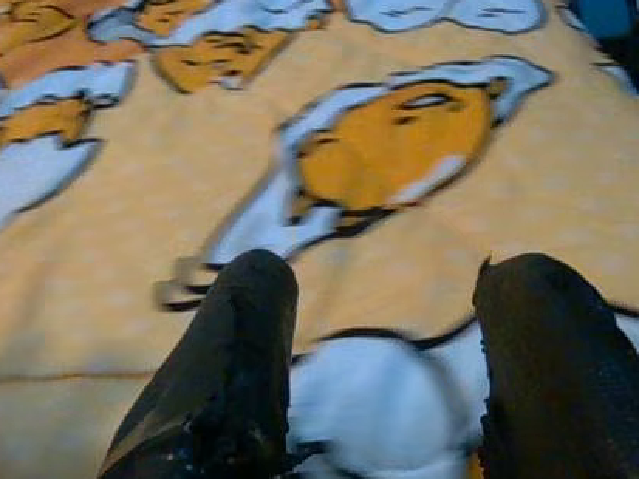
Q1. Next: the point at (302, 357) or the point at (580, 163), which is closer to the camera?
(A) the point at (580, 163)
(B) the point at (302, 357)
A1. (B) the point at (302, 357)

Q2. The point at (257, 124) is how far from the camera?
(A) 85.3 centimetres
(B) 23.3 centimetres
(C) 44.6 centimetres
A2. (C) 44.6 centimetres

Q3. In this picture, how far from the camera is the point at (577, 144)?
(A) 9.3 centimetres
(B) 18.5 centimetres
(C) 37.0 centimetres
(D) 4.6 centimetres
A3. (C) 37.0 centimetres

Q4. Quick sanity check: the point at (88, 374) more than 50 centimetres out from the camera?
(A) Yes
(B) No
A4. (B) No

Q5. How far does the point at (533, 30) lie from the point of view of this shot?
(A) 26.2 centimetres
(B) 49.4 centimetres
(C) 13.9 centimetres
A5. (B) 49.4 centimetres

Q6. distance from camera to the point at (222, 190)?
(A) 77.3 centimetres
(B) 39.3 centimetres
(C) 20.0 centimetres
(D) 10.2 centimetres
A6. (B) 39.3 centimetres

